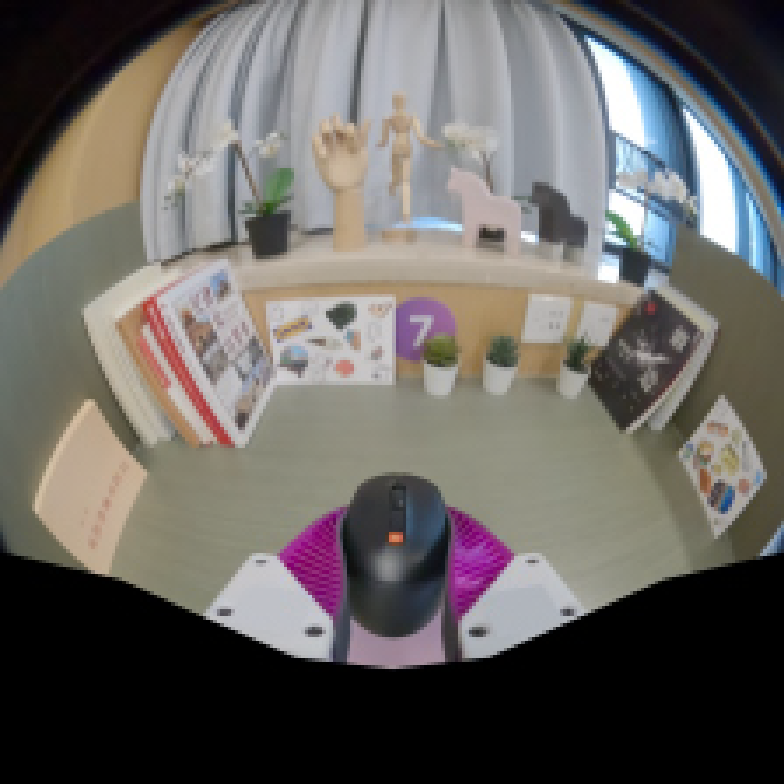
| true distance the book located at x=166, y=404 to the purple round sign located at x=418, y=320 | 16 inches |
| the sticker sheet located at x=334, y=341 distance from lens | 19 inches |
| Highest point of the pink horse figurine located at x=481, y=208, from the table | 14 inches |
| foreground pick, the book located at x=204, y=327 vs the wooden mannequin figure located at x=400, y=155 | the book |
